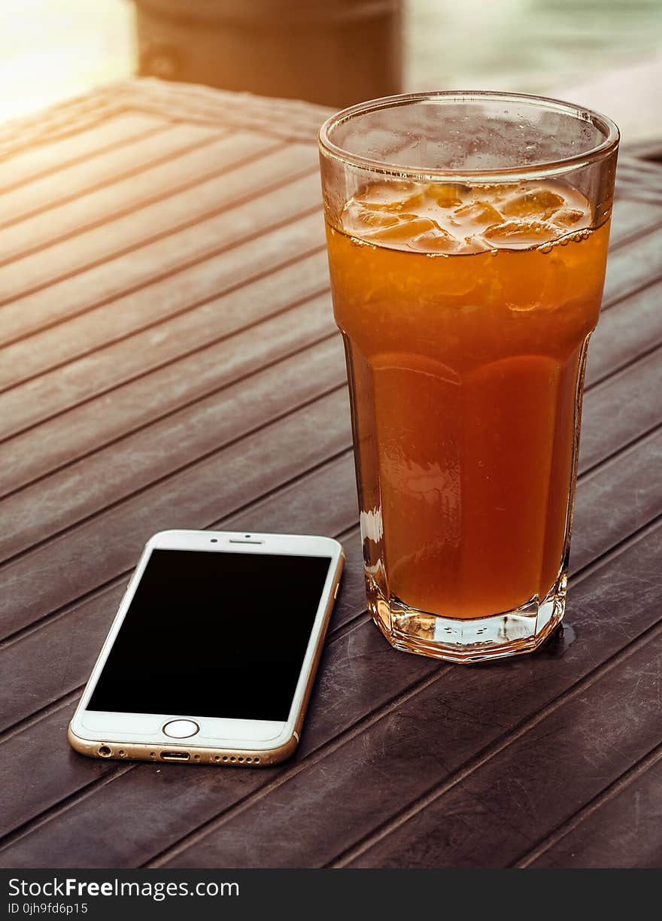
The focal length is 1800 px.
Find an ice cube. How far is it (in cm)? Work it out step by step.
Position in the image: (402, 230)
Endpoints: (365, 238), (436, 223)
Size in pixels = sqrt((436 - 365)^2 + (238 - 223)^2) = 73 px
True size: about 2.2 cm
Distance from the camera = focal length * true size / size in pixels = 1800 * 2.2 / 73 = 54.2 cm
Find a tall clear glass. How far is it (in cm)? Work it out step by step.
Position in the image: (467, 350)
Endpoints: (467, 92), (467, 658)
Size in pixels = 658 - 92 = 566 px
True size: about 17.3 cm
Distance from the camera = focal length * true size / size in pixels = 1800 * 17.3 / 566 = 55.0 cm
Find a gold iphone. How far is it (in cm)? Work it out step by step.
Position in the image: (212, 649)
Endpoints: (98, 757), (330, 539)
Size in pixels = sqrt((330 - 98)^2 + (757 - 539)^2) = 318 px
True size: about 10.1 cm
Distance from the camera = focal length * true size / size in pixels = 1800 * 10.1 / 318 = 57.2 cm
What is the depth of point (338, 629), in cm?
58.8
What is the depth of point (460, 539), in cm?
56.4
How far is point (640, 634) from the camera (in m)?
0.578
